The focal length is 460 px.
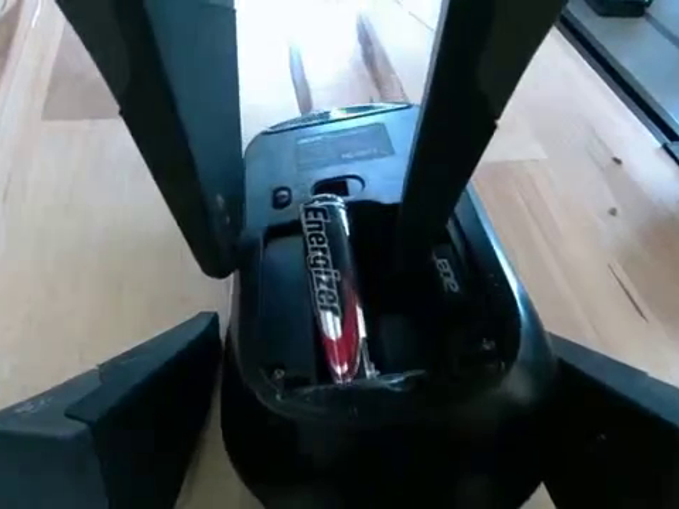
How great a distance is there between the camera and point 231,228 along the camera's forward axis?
0.091 meters

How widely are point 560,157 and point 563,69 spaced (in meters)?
0.062

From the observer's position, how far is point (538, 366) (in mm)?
73

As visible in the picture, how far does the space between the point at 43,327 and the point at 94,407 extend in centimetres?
5.5

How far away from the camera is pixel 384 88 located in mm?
178

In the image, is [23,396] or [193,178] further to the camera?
[23,396]

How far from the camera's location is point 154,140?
0.068 meters

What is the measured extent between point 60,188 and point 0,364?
0.053 meters

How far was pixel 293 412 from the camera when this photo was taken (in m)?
0.071

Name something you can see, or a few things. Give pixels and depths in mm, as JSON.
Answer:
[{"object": "battery", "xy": [331, 289], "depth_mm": 82}, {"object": "black mouse", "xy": [371, 352], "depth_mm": 80}]

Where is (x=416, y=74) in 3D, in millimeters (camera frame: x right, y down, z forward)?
(31, -73, 187)

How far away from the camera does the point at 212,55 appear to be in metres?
0.076

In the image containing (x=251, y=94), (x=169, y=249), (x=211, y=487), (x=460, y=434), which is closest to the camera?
(x=460, y=434)

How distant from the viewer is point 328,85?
0.571 ft

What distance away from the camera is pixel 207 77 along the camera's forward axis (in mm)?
74

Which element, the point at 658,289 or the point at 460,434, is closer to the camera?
the point at 460,434

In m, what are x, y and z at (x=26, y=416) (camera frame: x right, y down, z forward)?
(-0.042, 0.022, 0.058)

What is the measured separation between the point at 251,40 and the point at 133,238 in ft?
0.351
